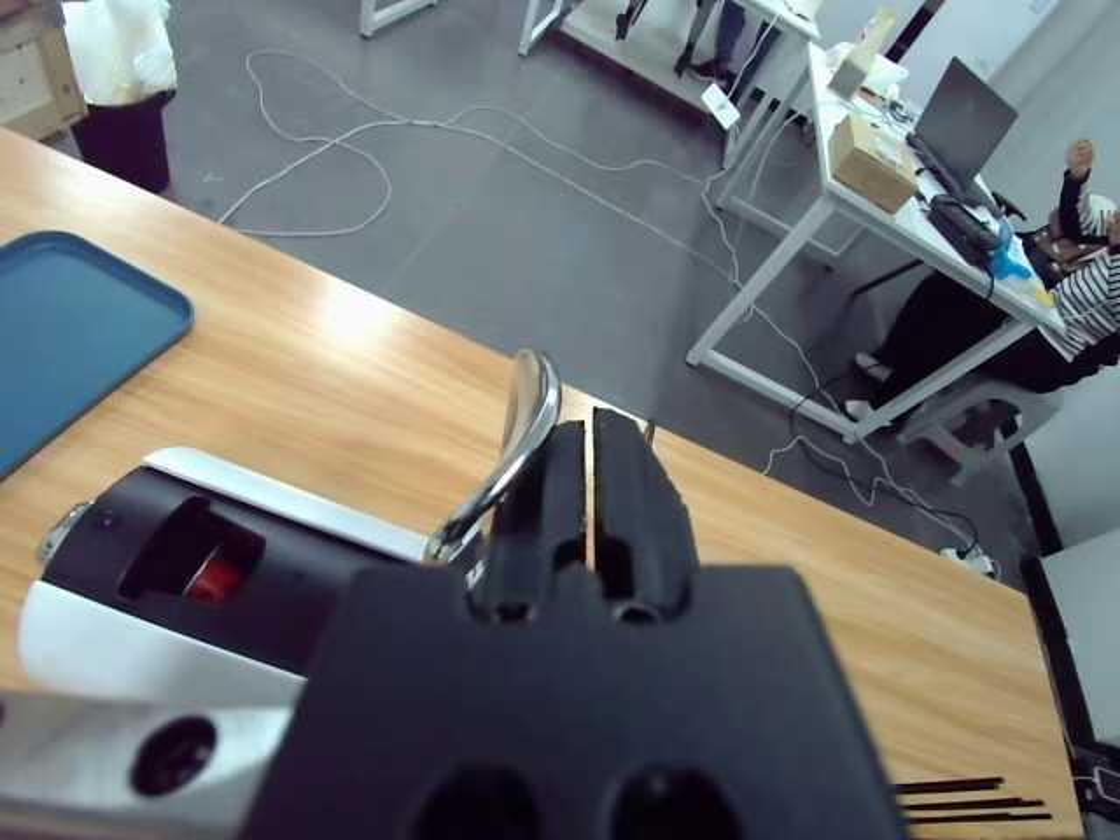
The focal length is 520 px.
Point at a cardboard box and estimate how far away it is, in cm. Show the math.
Location: (872, 153)
Endpoints: (832, 137), (916, 191)
Size in the image = √((916 − 832)² + (191 − 137)²) = 100 px
Real size ≈ 25.9 cm
Distance = focal length × real size / size in the image = 520 × 25.9 / 100 = 134.7 cm
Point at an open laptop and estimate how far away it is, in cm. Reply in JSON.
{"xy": [965, 121], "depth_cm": 161.2}
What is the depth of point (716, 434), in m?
1.778
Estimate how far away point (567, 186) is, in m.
2.260
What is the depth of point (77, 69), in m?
1.098
